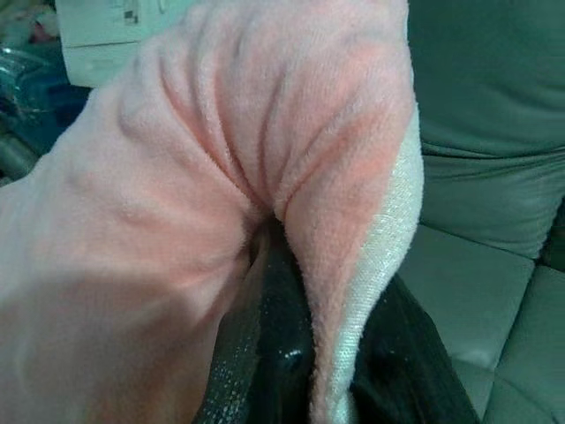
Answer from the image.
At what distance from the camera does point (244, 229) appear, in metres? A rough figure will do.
around 0.10 metres
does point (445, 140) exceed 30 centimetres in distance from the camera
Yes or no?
yes
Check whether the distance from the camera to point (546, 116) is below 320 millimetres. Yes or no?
no
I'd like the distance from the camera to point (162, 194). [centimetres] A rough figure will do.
around 10 centimetres
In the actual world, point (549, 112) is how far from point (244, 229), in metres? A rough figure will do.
around 0.69 metres
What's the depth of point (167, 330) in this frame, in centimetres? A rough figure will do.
around 9 centimetres
